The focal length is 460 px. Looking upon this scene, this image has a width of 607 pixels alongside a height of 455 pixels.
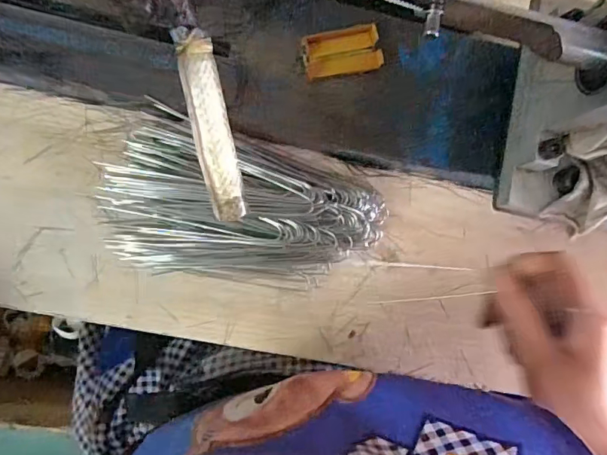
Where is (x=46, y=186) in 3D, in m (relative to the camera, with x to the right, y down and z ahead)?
(-0.191, -0.030, 0.343)

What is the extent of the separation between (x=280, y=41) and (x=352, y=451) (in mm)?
260

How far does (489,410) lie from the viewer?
0.239 metres

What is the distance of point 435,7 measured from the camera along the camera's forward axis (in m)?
0.226

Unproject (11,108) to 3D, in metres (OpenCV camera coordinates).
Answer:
(-0.213, -0.087, 0.337)

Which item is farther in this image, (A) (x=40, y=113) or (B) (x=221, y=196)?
(A) (x=40, y=113)

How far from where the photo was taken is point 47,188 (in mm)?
343

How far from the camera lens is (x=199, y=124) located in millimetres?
224

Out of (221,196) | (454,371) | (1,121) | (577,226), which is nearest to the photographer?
(221,196)

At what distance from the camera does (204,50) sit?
0.215 metres

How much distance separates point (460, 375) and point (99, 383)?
306mm

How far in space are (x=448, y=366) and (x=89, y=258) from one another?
293 millimetres

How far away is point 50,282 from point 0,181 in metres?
0.084

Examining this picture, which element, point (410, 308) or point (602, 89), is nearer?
point (602, 89)

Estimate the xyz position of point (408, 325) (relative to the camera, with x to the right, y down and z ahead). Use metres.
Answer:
(0.085, 0.080, 0.374)

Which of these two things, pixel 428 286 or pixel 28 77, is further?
pixel 428 286

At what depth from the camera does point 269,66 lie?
0.324 meters

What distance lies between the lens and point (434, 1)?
0.226 meters

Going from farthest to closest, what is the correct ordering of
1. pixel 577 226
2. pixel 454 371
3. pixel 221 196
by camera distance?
pixel 454 371 > pixel 577 226 > pixel 221 196

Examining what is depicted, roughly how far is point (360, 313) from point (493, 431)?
154 mm

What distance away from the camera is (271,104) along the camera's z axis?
33.1cm

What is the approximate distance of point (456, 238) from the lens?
0.381m

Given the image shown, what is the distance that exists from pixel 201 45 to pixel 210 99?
0.080ft
